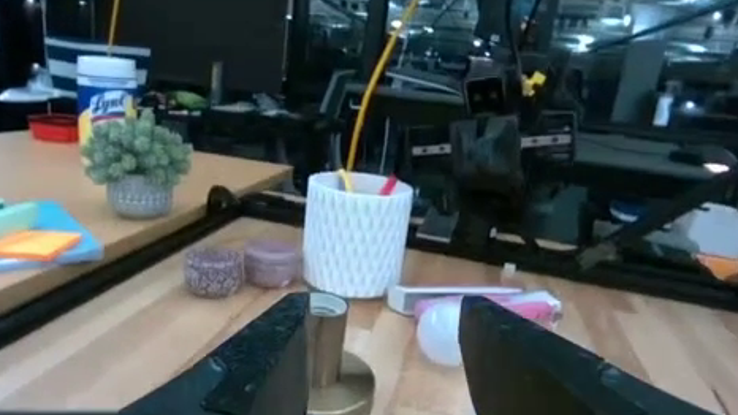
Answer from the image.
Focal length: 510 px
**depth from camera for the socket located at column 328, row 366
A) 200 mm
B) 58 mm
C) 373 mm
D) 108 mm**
C

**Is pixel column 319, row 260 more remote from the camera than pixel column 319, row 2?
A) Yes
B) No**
B

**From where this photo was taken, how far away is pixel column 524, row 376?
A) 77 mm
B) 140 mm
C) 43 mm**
A

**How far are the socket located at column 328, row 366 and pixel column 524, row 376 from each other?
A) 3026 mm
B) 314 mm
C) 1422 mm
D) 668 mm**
B

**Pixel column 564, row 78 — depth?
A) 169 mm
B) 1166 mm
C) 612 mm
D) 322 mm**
C

